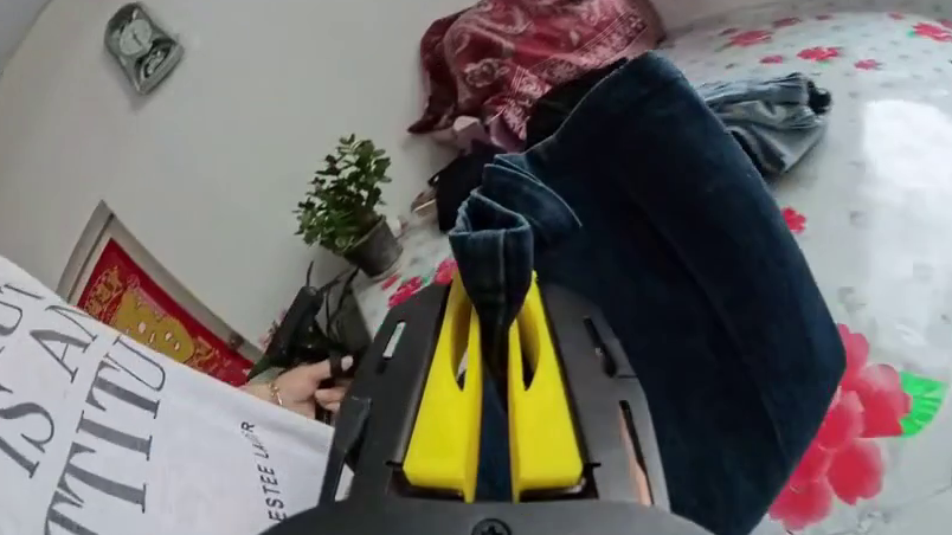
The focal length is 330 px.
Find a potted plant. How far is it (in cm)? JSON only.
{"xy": [336, 214], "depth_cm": 120.8}
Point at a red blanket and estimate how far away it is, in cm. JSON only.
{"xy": [490, 64], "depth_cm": 135.3}
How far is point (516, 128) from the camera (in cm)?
137.5
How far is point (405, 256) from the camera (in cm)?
141.9
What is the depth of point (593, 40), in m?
1.405
